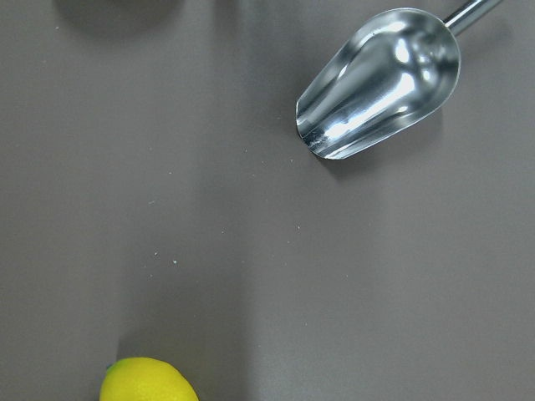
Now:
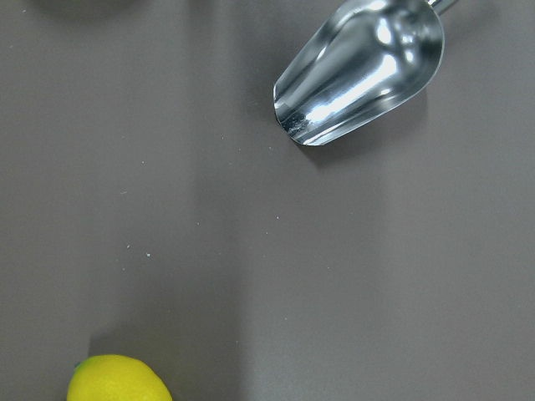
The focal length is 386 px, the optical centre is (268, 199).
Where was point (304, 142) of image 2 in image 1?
[324, 156]
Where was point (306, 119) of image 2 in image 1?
[325, 134]
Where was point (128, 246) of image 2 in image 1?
[155, 253]
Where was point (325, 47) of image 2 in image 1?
[346, 66]
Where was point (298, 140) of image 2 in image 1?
[318, 154]
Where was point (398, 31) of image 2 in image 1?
[416, 51]
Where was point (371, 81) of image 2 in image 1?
[389, 99]
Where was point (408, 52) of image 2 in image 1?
[425, 71]
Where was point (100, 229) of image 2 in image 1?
[129, 237]
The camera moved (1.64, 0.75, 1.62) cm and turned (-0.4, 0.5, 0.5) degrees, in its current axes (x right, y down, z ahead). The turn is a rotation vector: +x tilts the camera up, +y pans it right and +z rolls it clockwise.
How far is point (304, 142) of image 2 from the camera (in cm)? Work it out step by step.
Match in image 1: (324, 156)
Lens distortion: small
Corrected for the turn = (324, 156) rotated by (0.4, -0.5, -0.5) degrees = (320, 153)
Parallax in x = 320 - 304 = 16 px
Pixels from centre = 320 - 268 = 52 px
Depth = (focal length * move right - pixels from centre * move ahead) / parallax = (386 * 1.64 - 52 * 1.62) / 16 = (633.04 - 84.24) / 16 = 548.8 / 16 = 34.3 cm
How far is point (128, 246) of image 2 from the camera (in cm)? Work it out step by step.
Match in image 1: (155, 253)
Lens distortion: small
Corrected for the turn = (155, 253) rotated by (0.4, -0.5, -0.5) degrees = (152, 251)
Parallax in x = 152 - 128 = 24 px
Pixels from centre = 152 - 268 = -116 px
Depth = (focal length * move right - pixels from centre * move ahead) / parallax = (386 * 1.64 - (-116) * 1.62) / 24 = (633.04 - (-187.92)) / 24 = 820.96 / 24 = 34.2 cm
